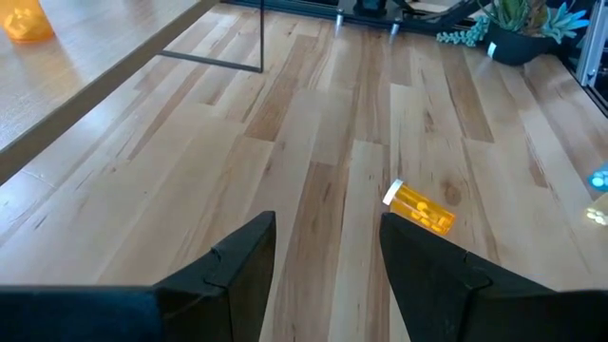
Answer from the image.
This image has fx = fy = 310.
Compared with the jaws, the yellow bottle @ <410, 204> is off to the right.
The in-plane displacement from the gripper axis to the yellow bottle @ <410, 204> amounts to 89 mm to the right and 73 mm down.
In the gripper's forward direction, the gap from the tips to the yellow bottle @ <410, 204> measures 170 mm.
